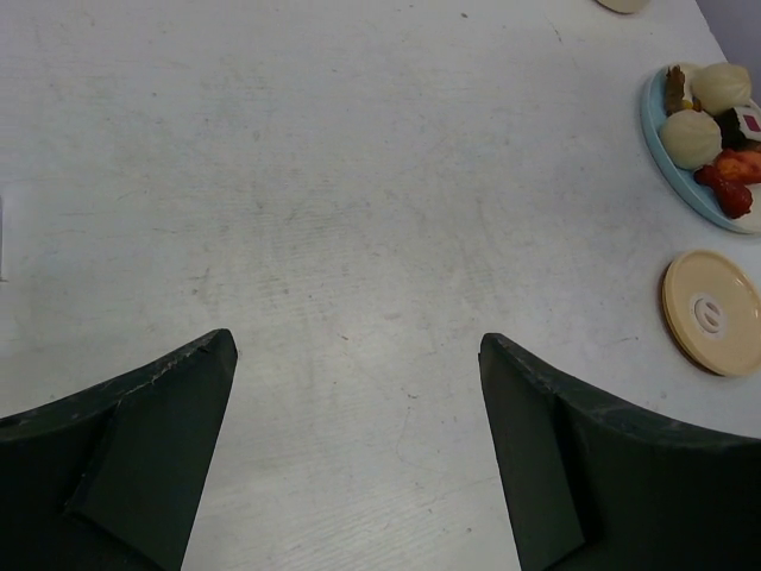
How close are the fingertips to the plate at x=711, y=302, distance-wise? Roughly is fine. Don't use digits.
Forty centimetres.
